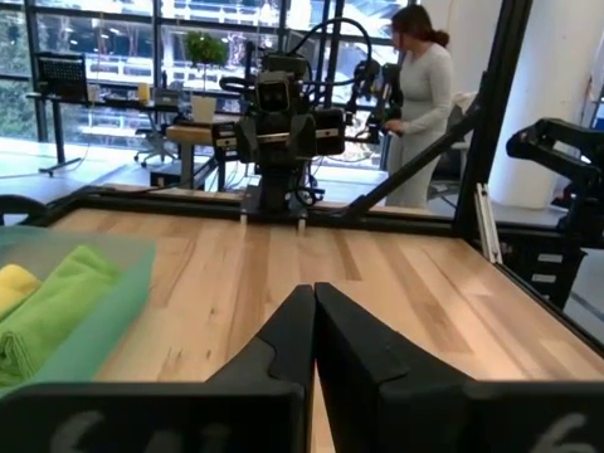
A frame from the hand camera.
(1) Need the farther of pixel (186,25) and pixel (580,246) from the camera.
Solution: That would be pixel (186,25).
(2) So how far away from us is pixel (52,346) in this picture (inches)?
Solution: 12.2 inches.
(3) What's the distance to pixel (45,302) from the camera position (inches)?
Solution: 13.2 inches, roughly.
(4) Which one is closer up, pixel (408,251) or pixel (11,118)?
Solution: It's pixel (408,251).
(5) What depth would a depth sensor at the camera report for pixel (67,32) (inches)?
Solution: It's 140.1 inches away.
